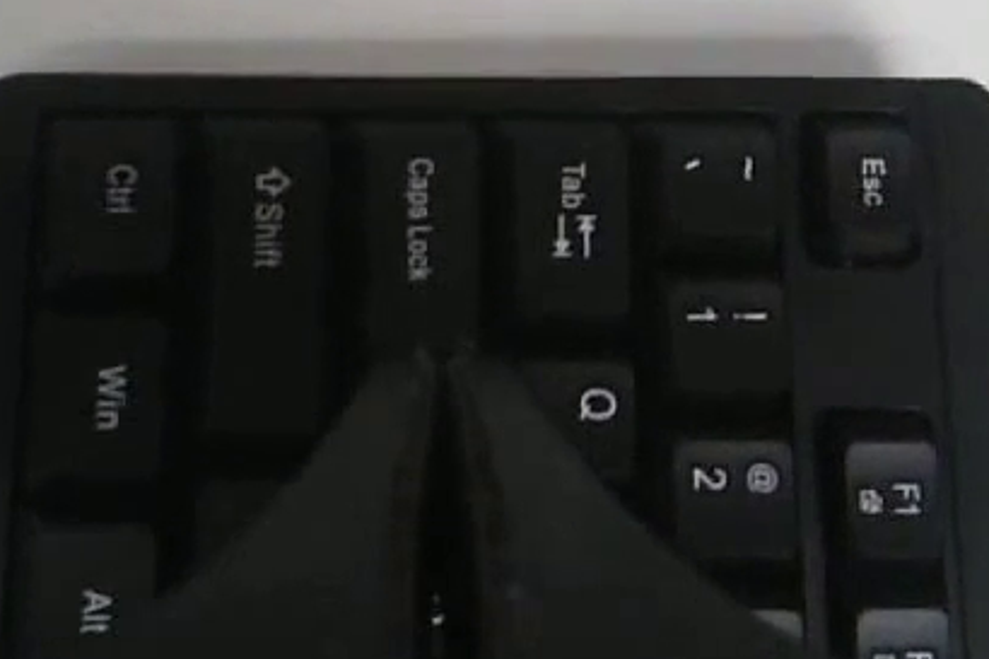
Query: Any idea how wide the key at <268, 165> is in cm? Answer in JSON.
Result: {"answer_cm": 1.5}
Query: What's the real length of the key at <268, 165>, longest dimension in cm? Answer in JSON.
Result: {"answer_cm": 3.9}
